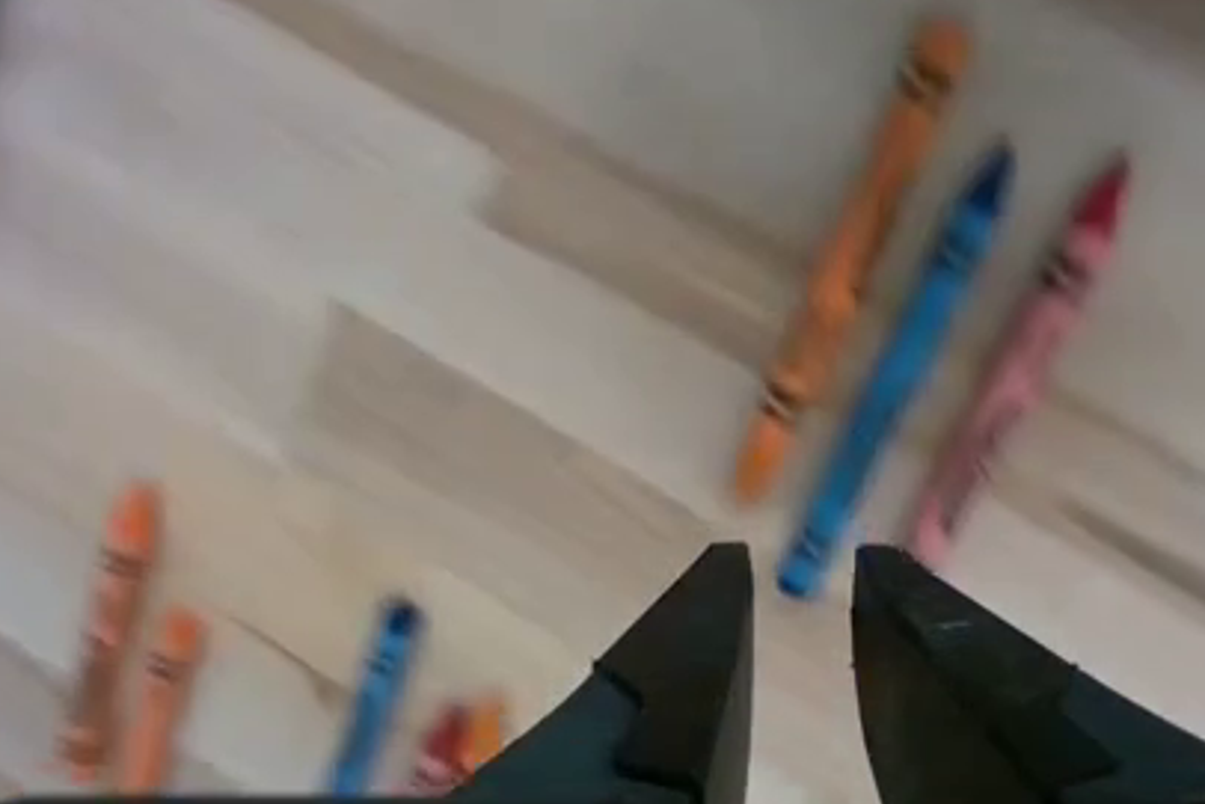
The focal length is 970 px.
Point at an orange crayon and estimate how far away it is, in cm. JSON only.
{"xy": [936, 54], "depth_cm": 16.0}
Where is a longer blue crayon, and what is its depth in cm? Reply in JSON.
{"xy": [963, 244], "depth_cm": 16.7}
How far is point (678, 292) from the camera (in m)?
0.186
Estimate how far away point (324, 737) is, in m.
0.238
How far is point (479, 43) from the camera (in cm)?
18.1
